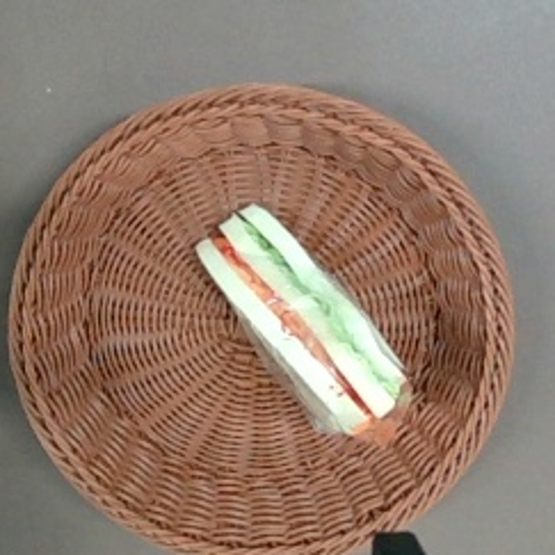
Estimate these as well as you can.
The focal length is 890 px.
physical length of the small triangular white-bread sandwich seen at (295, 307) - 14.9 cm
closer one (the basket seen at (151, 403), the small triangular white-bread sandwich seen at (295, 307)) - the small triangular white-bread sandwich
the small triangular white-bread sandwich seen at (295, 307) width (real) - 5.2 cm
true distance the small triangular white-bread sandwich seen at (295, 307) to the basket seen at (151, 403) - 14.4 cm
